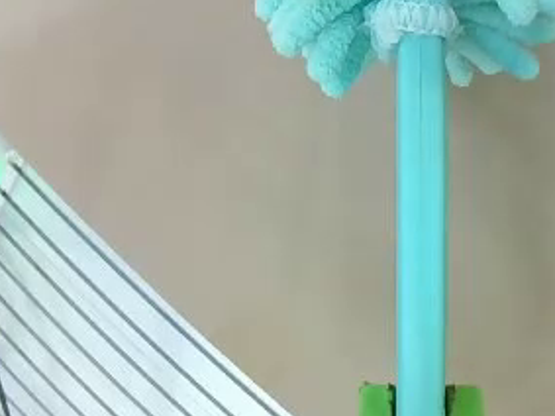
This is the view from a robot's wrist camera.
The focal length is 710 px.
closer: the surface at 197,260 or the surface at 391,40	The surface at 391,40.
the handle at 422,258 z distance from camera	12 centimetres.
the surface at 426,238 camera depth	12 centimetres.
the surface at 199,120 depth	38 centimetres.
the surface at 197,260 distance from the surface at 365,261	10 centimetres.
est. distance the handle at 422,258 to the surface at 318,369	26 centimetres.
depth at the surface at 318,369	38 centimetres.
camera range to the surface at 365,261	35 centimetres.
